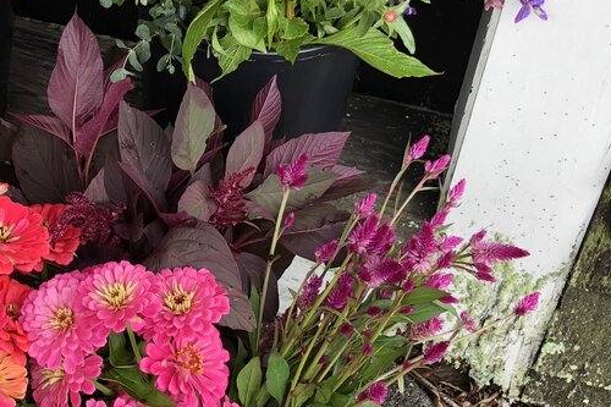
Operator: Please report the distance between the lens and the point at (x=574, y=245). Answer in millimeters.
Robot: 1874 millimeters.
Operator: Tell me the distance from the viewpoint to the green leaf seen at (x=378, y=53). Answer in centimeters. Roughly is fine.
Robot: The depth is 166 centimeters.
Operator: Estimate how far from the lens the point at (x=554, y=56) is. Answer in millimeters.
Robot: Its depth is about 1740 millimeters.
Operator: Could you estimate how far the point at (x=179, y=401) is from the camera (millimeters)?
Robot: Close to 1421 millimeters.
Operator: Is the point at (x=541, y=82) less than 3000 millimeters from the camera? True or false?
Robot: True.
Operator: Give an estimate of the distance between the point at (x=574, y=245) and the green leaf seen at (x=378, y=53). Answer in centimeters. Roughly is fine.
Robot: Roughly 39 centimeters.
